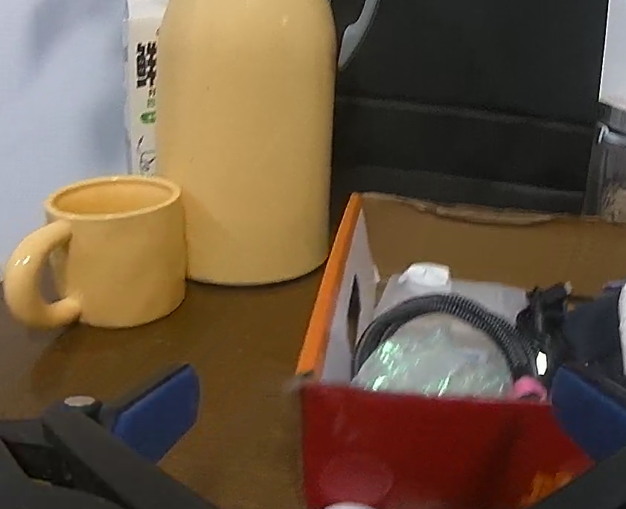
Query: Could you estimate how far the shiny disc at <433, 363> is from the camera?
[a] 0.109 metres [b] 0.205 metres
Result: b
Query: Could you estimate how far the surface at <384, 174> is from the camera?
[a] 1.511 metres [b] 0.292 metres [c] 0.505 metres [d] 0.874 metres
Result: c
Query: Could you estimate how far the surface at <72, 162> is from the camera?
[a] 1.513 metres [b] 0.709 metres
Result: b
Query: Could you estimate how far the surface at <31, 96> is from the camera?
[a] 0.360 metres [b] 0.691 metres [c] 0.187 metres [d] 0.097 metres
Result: b
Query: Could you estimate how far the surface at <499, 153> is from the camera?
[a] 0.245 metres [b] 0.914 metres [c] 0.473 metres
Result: c
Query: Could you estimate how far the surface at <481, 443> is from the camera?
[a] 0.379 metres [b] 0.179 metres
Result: b
